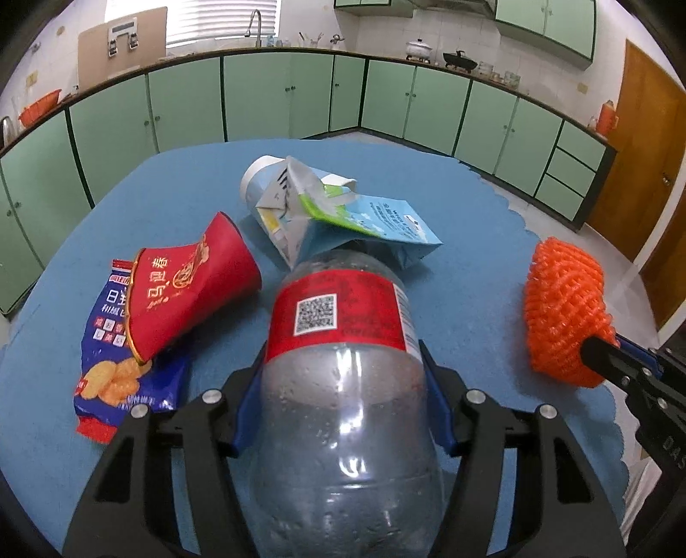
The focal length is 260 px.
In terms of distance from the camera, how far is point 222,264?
119 millimetres

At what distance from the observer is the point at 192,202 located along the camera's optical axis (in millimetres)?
234

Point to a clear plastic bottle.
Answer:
[343,408]

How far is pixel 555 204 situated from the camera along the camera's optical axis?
144.0 cm

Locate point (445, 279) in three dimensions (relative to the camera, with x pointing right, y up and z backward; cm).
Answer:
(7.3, 0.2, -18.2)

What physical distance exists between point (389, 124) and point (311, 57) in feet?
3.086

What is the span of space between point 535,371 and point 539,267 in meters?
0.068

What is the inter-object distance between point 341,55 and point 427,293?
2205mm

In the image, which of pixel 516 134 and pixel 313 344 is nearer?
pixel 313 344

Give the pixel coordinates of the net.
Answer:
[562, 309]

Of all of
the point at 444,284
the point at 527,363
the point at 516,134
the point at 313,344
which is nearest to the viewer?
the point at 313,344

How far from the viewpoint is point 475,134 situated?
159.2 centimetres

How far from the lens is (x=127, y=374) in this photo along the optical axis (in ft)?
0.316

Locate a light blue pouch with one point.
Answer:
(386, 223)

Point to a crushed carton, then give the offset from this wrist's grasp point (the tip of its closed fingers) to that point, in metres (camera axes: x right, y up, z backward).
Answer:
(292,215), offset (-0.023, 0.063, 0.022)

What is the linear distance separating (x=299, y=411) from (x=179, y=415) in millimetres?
40

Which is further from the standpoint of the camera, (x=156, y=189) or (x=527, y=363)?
(x=156, y=189)

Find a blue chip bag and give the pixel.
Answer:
(112, 365)

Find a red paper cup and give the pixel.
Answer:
(193, 288)

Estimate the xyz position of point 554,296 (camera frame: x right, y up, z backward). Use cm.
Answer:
(11.2, -0.8, -10.8)

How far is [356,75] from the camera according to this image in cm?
175.1

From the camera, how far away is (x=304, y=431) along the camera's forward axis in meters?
0.065

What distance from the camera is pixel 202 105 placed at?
103.8cm
